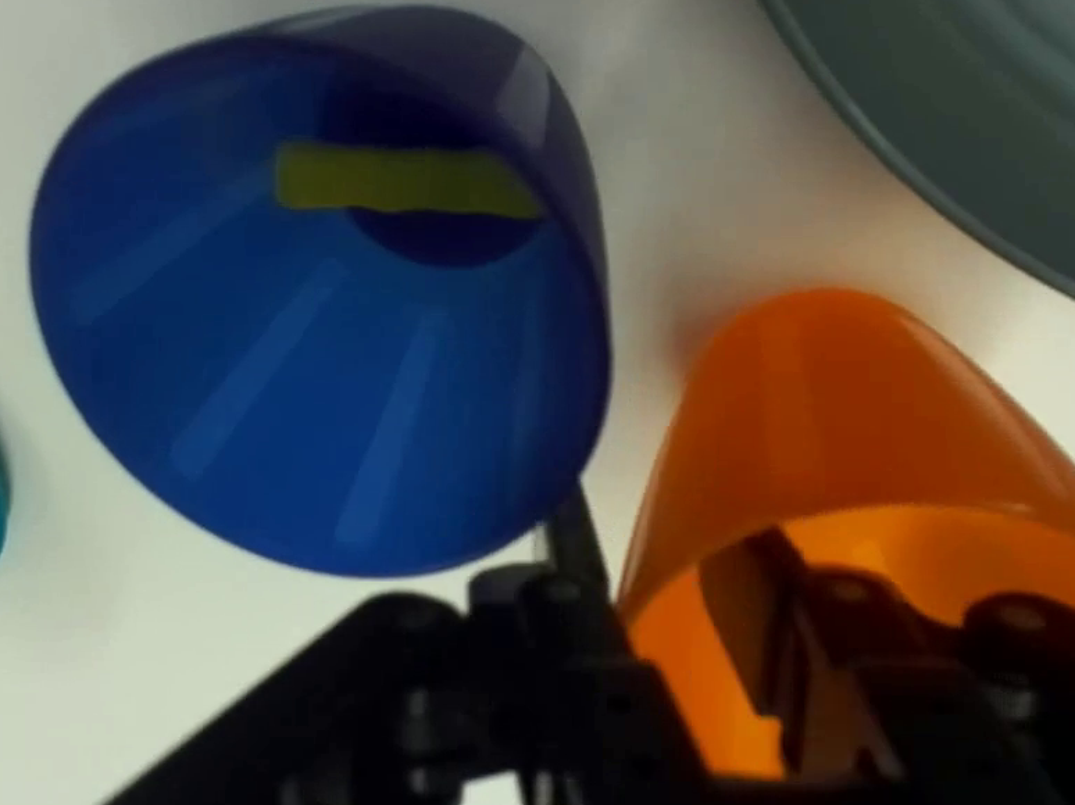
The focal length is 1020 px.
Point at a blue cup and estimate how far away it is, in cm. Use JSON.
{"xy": [320, 271], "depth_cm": 18.8}
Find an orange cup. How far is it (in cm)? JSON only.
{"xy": [852, 440], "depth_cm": 14.5}
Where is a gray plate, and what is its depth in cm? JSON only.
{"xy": [1074, 63], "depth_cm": 14.9}
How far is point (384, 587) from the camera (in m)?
0.264
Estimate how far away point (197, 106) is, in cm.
13.9
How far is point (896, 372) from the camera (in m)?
0.161
